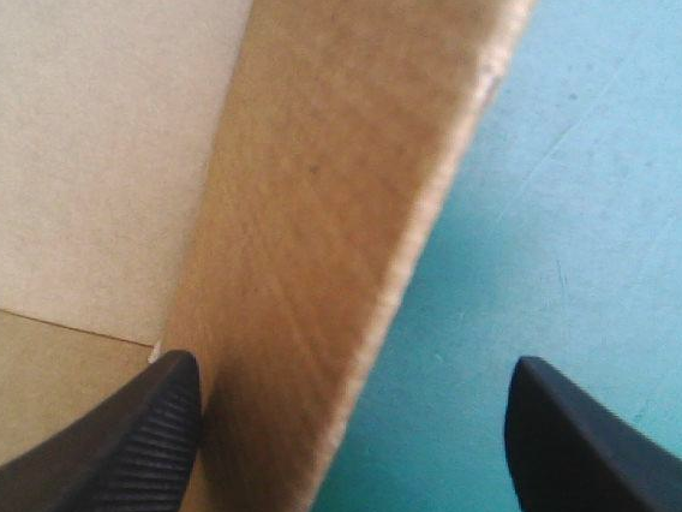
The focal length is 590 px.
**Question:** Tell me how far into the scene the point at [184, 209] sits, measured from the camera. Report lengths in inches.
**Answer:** 7.3 inches

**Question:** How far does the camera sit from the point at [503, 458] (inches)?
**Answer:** 8.0 inches

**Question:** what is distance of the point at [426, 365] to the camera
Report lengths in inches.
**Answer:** 7.8 inches

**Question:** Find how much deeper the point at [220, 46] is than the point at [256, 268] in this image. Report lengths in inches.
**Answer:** 2.2 inches

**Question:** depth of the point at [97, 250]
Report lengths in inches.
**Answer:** 7.4 inches

